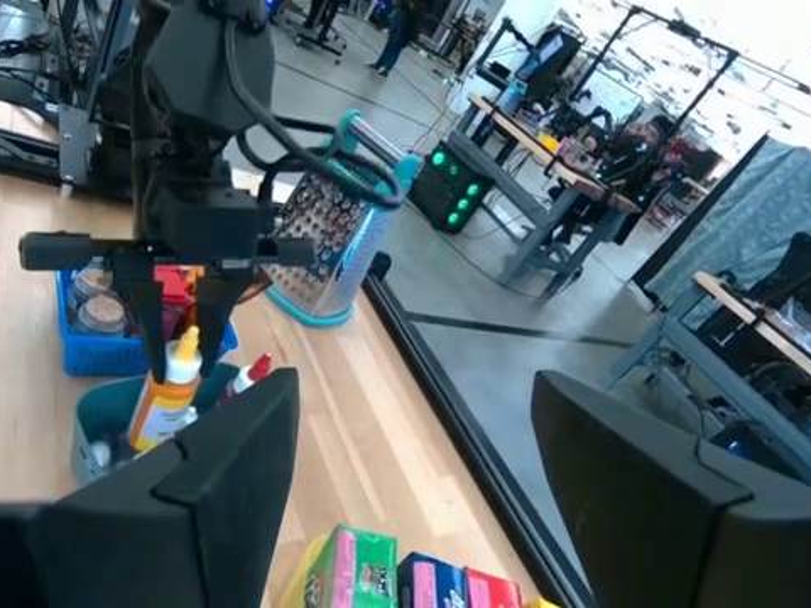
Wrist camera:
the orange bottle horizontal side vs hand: Left
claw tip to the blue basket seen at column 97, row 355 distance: 16.8 inches
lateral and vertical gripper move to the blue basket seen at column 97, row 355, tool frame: 9.5 inches left, 5.9 inches down
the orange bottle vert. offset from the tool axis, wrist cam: 6.4 inches down
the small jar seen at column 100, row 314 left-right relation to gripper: Left
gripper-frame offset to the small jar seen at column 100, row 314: 9.4 inches left, 4.6 inches down, 13.1 inches forward
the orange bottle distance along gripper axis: 9.5 inches
